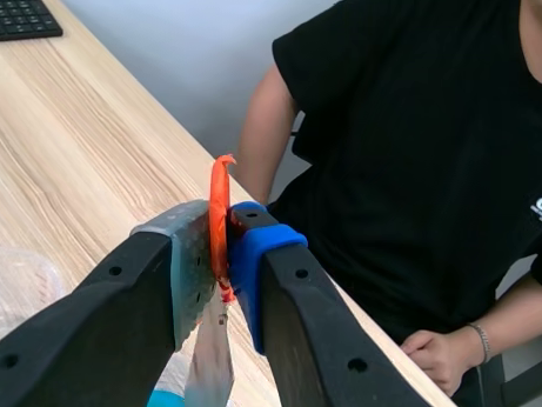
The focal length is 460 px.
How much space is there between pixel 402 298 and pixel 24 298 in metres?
0.515

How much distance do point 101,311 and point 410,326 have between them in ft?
2.339

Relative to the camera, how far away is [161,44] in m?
0.856

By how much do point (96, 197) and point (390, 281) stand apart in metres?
0.439

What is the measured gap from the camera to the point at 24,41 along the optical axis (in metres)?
0.664

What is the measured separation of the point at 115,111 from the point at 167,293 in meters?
0.579

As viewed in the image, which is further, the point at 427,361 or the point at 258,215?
the point at 427,361

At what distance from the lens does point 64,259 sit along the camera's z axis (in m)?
0.455

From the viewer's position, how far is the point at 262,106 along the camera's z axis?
0.748 metres

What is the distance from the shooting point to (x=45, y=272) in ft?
1.165

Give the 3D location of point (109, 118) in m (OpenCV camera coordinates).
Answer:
(-0.216, -0.114, 0.615)

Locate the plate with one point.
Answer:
(207, 372)

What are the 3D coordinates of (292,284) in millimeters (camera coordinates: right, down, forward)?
(4, 15, 86)

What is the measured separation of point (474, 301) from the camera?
697 millimetres

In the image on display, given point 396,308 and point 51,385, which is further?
point 396,308

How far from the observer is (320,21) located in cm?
67.9

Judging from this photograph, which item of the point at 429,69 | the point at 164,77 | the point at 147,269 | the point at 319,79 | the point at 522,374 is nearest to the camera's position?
the point at 147,269

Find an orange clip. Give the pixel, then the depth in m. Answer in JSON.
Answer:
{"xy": [222, 224], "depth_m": 0.122}

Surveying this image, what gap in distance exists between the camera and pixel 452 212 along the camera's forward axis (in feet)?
2.088
